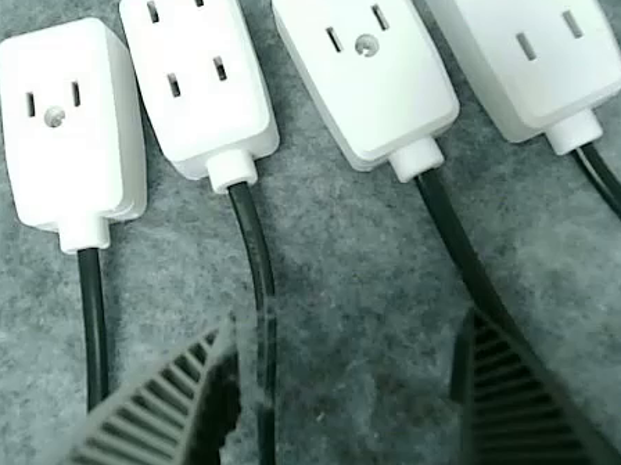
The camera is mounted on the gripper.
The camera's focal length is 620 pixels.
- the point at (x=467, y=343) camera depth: 11.2 cm
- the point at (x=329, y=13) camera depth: 14.9 cm
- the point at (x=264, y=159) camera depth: 16.3 cm
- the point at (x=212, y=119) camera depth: 14.9 cm
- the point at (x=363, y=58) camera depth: 14.7 cm
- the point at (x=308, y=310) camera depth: 15.1 cm
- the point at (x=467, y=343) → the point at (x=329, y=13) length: 8.4 cm
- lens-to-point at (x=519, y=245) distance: 15.0 cm
